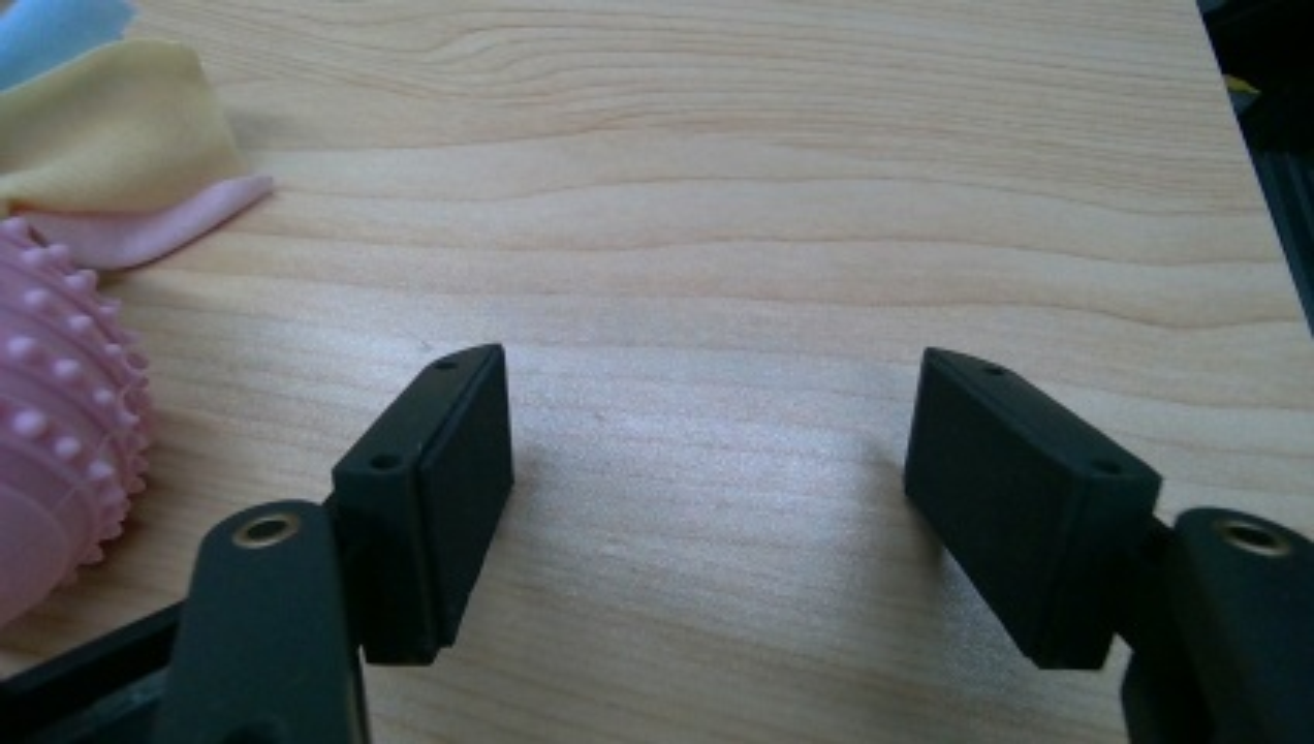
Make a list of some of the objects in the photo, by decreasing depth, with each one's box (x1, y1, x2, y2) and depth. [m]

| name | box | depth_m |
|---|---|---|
| pink cloth | [22, 174, 273, 270] | 0.118 |
| yellow cloth | [0, 40, 245, 217] | 0.115 |
| pink spiky ball | [0, 217, 152, 626] | 0.078 |

